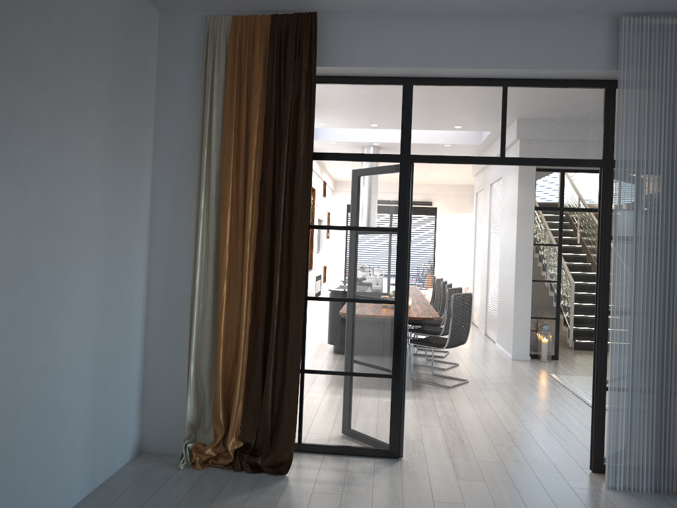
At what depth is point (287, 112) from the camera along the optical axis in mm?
3887

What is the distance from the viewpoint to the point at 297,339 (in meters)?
3.78

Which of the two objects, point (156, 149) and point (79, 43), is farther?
point (156, 149)

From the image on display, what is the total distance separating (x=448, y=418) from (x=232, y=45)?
357cm

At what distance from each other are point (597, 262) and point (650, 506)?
1540 mm

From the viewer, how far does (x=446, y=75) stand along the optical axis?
410cm

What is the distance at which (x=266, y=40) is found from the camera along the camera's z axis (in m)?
4.01

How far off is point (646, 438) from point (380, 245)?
6.92 ft

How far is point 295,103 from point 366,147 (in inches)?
24.0

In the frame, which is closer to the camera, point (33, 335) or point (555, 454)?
point (33, 335)

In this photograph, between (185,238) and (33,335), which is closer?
(33,335)

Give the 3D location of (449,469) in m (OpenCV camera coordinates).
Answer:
(0.75, 1.56, 3.96)

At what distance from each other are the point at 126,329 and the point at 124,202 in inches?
32.2

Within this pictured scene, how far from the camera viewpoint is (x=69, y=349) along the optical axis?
3.11 m

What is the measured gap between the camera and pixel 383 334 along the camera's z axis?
4.16 m

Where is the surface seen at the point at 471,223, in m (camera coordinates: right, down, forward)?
(3.73, -0.43, 16.48)

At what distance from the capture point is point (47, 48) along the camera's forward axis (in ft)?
9.25

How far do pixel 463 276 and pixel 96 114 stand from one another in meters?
14.2

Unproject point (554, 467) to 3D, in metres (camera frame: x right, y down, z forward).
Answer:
(1.51, 1.59, 4.09)

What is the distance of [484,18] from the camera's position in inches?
154

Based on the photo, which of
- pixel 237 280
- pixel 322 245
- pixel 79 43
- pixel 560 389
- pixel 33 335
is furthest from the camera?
pixel 560 389

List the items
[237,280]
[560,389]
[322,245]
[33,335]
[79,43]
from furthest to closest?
[560,389], [322,245], [237,280], [79,43], [33,335]

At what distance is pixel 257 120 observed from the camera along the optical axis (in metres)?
3.95
